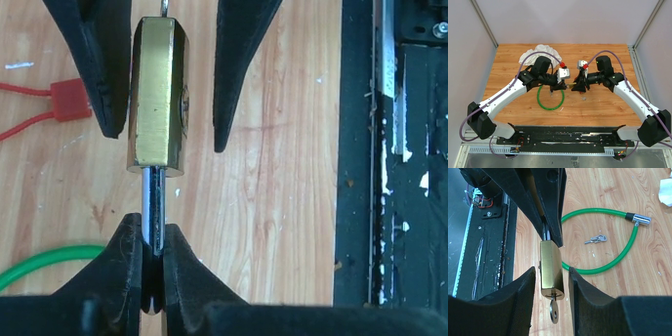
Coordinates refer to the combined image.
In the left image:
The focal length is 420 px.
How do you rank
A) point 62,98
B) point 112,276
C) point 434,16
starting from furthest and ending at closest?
point 434,16, point 62,98, point 112,276

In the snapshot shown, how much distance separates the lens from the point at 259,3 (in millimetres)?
100

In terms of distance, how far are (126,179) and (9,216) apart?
106 mm

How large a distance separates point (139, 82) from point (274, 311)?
8.4 cm

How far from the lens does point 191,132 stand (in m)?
0.38

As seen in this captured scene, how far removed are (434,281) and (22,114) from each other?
15.05 inches

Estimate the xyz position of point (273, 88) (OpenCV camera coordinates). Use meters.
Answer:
(0.043, -0.072, 0.394)

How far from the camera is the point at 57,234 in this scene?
342 millimetres

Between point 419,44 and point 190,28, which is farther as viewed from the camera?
point 419,44

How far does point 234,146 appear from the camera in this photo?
37.9cm

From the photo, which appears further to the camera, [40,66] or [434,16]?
[434,16]

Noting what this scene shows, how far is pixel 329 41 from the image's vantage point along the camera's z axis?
0.41 meters

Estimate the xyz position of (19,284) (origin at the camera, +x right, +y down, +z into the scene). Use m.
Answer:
(-0.171, 0.098, 0.329)

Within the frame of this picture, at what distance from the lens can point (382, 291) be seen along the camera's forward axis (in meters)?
0.37

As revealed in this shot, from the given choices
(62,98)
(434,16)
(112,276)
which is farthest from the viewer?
(434,16)

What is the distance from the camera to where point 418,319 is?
0.122 ft

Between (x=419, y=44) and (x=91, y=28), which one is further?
(x=419, y=44)

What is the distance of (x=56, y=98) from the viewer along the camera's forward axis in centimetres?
34.6

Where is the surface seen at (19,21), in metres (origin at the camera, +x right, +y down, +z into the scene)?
(-0.191, -0.139, 0.372)

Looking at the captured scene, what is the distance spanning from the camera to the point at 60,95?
0.35 metres

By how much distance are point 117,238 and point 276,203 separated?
0.27 meters

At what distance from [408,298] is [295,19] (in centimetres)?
26.3

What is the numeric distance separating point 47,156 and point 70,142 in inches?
0.94
